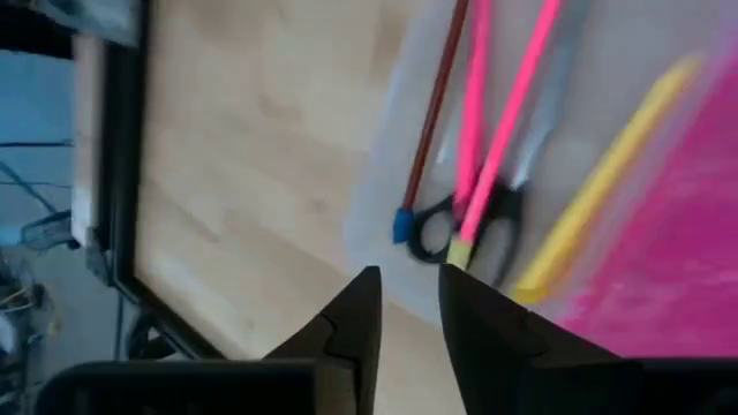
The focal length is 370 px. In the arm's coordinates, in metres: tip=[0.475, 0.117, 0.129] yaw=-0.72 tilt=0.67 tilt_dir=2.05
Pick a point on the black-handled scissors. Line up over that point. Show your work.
Black-handled scissors: pixel (504, 205)
Where the gripper would land: (515, 226)
Gap right in the image ≈ -0.006 m
Gap up in the image ≈ 0.010 m
Image right, in the arm's axes = (cos(yaw), sin(yaw)) = (cos(-0.72), sin(-0.72)) = (0.752, -0.659)
Image up, in the arm's axes = (-sin(yaw), cos(yaw)) = (0.659, 0.752)
Move = gap right × image right + gap up × image up = -0.006 × (0.752, -0.659) + 0.010 × (0.659, 0.752) = (0.002, 0.011) m
New position = tip + move = (0.475, 0.117) + (0.002, 0.011) = (0.477, 0.128) m
Distance to move = √(0.002² + 0.011²) = 0.011 m
Lined up before the move (within 0.02 m)? 0.011 < 0.02, so yes
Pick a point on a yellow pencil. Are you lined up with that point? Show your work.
Yellow pencil: pixel (600, 189)
Where the gripper would land: (515, 226)
Gap right in the image ≈ 0.037 m
Gap up in the image ≈ 0.020 m
Image right, in the arm's axes = (cos(yaw), sin(yaw)) = (cos(-0.72), sin(-0.72)) = (0.752, -0.659)
Image up, in the arm's axes = (-sin(yaw), cos(yaw)) = (0.659, 0.752)
Move = gap right × image right + gap up × image up = 0.037 × (0.752, -0.659) + 0.020 × (0.659, 0.752) = (0.041, -0.009) m
New position = tip + move = (0.475, 0.117) + (0.041, -0.009) = (0.516, 0.108) m
Distance to move = √(0.041² + (-0.009)²) = 0.042 m
Lined up (within 0.02 m)? 0.042 ≥ 0.02, so no
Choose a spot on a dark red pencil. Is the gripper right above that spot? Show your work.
Dark red pencil: pixel (431, 117)
Where the gripper would land: (515, 226)
Gap right in the image ≈ -0.053 m
Gap up in the image ≈ 0.062 m
Image right, in the arm's axes = (cos(yaw), sin(yaw)) = (cos(-0.72), sin(-0.72)) = (0.752, -0.659)
Image up, in the arm's axes = (-sin(yaw), cos(yaw)) = (0.659, 0.752)
Move = gap right × image right + gap up × image up = -0.053 × (0.752, -0.659) + 0.062 × (0.659, 0.752) = (0.001, 0.082) m
New position = tip + move = (0.475, 0.117) + (0.001, 0.082) = (0.476, 0.199) m
Distance to move = √(0.001² + 0.082²) = 0.082 m
Lined up (within 0.02 m)? 0.082 ≥ 0.02, so no
